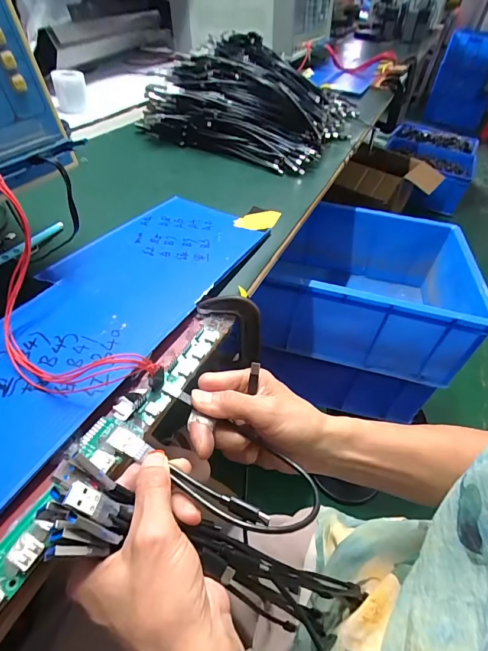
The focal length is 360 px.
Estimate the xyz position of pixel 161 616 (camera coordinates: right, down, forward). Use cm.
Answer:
(-3.7, 13.2, 16.3)

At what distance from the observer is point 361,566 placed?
0.351 m

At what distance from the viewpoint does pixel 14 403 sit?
243 millimetres

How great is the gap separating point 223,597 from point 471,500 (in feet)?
0.532

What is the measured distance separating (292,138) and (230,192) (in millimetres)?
164

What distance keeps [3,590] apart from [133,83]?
1063 millimetres

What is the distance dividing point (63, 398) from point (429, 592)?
0.883 ft

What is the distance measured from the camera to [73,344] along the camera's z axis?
281 millimetres

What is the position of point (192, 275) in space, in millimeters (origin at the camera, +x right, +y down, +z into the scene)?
(-52, -50, 360)

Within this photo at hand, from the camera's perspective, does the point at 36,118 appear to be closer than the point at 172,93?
Yes

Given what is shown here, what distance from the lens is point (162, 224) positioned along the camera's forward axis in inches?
16.90

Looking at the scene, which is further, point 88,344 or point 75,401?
point 88,344

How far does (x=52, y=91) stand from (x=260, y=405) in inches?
29.57

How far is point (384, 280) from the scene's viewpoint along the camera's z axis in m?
0.906

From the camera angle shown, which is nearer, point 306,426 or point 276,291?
point 306,426

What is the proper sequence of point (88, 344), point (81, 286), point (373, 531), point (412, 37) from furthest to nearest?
point (412, 37)
point (373, 531)
point (81, 286)
point (88, 344)

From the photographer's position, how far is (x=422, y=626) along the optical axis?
21.7 cm

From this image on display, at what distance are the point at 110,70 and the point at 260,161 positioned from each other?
76.9 centimetres

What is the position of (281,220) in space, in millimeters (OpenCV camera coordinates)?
(50, -140, 478)

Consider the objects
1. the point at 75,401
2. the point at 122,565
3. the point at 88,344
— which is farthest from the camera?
the point at 88,344

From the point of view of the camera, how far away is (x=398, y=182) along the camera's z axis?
183.2 centimetres

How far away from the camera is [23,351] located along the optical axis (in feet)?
0.894

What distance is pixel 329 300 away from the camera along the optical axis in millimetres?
601
